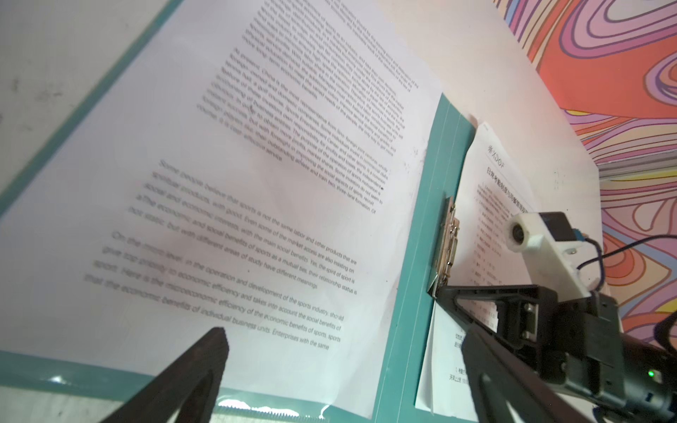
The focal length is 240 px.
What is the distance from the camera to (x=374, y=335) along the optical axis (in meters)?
0.18

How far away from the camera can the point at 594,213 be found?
1.888 ft

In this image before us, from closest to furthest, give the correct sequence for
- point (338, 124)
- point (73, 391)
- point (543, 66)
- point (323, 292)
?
1. point (73, 391)
2. point (323, 292)
3. point (338, 124)
4. point (543, 66)

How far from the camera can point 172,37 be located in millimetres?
132

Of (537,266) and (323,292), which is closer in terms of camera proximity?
(323,292)

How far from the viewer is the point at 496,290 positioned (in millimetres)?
207

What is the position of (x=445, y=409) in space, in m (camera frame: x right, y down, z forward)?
(0.098, 0.176, 0.220)

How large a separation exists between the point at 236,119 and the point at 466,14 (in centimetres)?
35.7

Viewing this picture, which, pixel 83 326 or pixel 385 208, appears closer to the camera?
pixel 83 326

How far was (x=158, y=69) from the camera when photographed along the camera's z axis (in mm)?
127

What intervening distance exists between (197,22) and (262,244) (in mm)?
129

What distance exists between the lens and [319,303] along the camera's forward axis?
0.16m

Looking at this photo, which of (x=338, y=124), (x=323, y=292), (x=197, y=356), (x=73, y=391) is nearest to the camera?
(x=197, y=356)

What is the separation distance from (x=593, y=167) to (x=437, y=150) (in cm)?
65.9

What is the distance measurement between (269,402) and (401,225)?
153 millimetres

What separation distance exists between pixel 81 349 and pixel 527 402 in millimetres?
166

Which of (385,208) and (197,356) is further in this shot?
(385,208)

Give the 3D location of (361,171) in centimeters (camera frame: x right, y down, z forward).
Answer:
(1.7, -2.8, 19.5)

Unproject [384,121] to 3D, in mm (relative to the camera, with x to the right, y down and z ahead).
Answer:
(40, -73, 215)

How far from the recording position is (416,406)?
0.20 meters

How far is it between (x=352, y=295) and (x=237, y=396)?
3.49 inches

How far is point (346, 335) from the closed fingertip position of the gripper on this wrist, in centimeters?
8.6

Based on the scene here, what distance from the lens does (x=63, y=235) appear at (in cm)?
10.2

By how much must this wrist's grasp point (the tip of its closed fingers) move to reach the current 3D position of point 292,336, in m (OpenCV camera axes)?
(-0.030, 0.026, 0.057)

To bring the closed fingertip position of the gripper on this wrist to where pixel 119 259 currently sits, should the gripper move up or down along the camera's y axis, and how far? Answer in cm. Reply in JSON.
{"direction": "up", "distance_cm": 2.8}

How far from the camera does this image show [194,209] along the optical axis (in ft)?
0.42

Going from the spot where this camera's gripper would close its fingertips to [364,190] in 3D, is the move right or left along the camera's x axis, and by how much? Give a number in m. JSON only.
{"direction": "right", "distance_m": 0.020}
